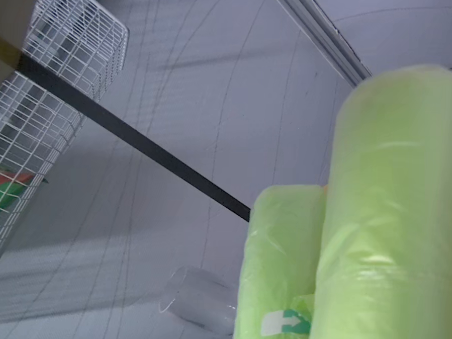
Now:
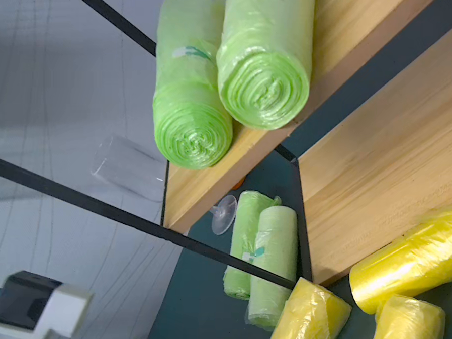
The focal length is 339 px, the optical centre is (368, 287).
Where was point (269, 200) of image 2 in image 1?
out of view
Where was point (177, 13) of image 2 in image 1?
[277, 224]
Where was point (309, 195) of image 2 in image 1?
out of view
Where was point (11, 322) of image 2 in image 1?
moved
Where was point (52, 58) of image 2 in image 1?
[146, 168]
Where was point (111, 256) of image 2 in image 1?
out of view
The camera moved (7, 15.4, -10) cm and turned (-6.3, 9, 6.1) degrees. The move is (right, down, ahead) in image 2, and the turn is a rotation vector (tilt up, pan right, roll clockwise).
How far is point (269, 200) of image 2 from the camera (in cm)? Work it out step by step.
Same point in image 1: out of view, so can't triangulate
Depth by eye ~ 45.9 cm
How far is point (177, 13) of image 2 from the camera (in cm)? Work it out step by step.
Same point in image 1: (277, 224)
Lens distortion: small, but non-square pixels can throw off triangulation
Depth by eye ~ 25.9 cm
